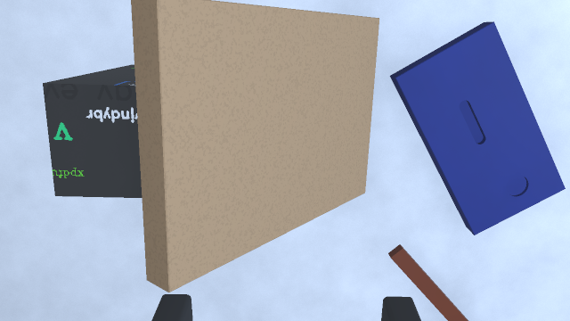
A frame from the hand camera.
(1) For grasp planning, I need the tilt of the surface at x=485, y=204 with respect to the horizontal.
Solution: 0 degrees
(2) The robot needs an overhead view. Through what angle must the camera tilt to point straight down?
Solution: 16 degrees
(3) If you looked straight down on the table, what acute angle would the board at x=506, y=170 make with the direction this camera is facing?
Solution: 26 degrees
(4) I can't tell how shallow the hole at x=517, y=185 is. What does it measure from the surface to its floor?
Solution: 0.3 centimetres
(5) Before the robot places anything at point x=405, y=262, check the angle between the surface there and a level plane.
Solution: 1 degree
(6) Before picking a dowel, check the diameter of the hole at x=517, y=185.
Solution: 1.9 centimetres
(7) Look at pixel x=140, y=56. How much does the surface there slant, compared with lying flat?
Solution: 39 degrees
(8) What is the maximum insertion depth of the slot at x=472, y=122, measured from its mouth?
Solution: 0.5 centimetres
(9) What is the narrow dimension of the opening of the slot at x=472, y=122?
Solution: 0.9 centimetres
